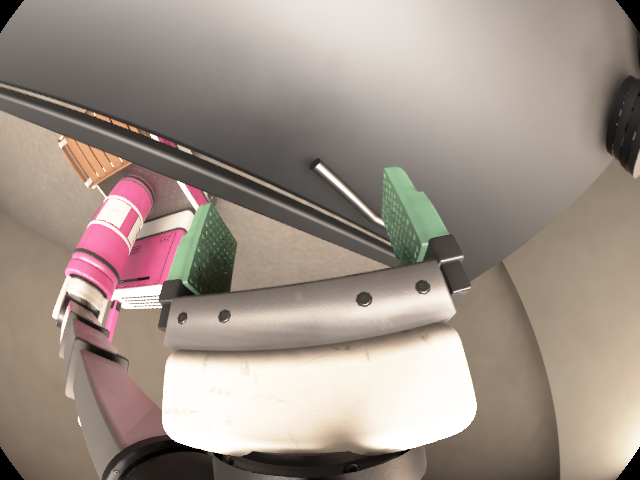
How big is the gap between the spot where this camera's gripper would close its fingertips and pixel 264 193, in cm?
20.3

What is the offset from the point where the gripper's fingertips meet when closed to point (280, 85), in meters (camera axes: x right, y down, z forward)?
(-0.034, -0.160, 0.091)

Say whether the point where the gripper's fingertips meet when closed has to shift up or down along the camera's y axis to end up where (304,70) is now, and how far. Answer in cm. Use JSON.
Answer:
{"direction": "up", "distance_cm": 17.3}

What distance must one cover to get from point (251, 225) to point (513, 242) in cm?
142.2

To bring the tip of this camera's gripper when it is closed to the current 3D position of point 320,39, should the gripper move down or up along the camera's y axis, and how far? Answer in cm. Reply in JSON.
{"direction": "up", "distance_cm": 19.8}

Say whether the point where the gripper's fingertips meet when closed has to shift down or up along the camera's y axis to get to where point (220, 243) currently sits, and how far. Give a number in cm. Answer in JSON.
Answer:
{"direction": "down", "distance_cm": 2.0}

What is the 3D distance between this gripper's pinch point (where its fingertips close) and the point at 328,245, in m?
1.591

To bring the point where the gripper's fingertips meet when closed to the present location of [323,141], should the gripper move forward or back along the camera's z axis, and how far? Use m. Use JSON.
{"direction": "forward", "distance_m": 0.155}

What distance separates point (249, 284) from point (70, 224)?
1.907 m

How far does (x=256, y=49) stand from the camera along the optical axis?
182 mm

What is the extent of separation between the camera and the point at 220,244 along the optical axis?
12.2 cm

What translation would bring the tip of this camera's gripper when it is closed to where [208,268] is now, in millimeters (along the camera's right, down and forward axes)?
(-44, 32, -26)

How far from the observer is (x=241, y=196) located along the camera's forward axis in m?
0.307

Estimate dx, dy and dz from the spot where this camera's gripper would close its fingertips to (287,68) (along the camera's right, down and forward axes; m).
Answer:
(-0.025, -0.174, 0.076)

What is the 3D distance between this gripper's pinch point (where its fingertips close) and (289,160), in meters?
0.198

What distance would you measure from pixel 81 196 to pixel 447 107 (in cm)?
211.6

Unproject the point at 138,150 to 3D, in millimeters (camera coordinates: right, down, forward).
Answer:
(-240, -119, 221)

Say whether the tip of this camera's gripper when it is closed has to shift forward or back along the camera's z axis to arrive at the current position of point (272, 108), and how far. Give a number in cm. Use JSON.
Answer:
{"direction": "forward", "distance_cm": 11.2}

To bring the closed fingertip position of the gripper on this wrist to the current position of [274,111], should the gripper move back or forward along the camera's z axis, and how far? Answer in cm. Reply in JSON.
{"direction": "forward", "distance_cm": 11.6}

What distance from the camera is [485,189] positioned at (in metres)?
0.365
